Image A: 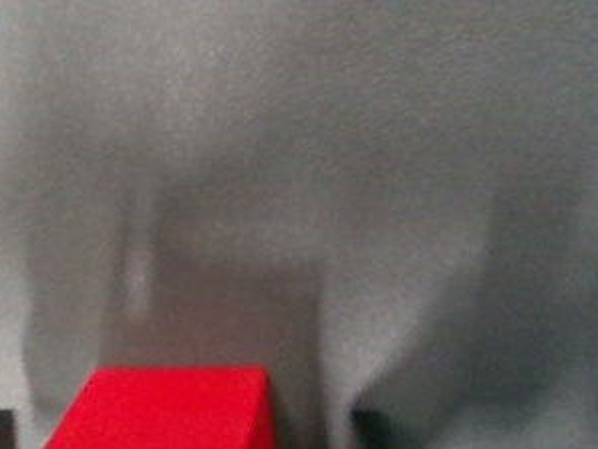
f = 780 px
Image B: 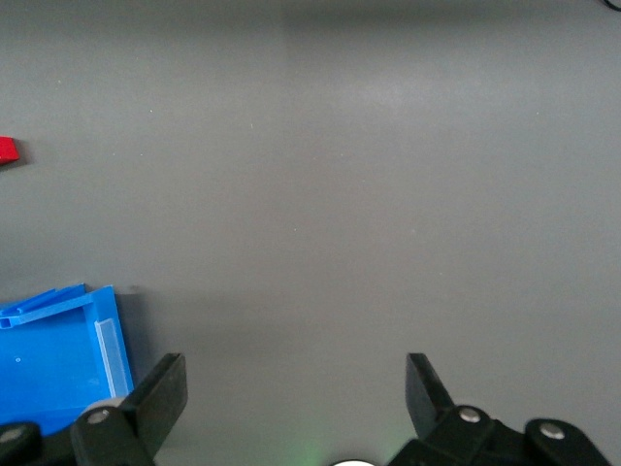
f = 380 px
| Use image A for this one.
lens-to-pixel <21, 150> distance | 13.4 centimeters |
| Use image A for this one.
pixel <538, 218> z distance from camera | 13.1 centimeters |
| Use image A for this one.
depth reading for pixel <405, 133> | 12.8 centimeters |
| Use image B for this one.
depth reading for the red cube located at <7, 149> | 57.4 centimeters |
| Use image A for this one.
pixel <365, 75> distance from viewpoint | 12.5 centimeters |
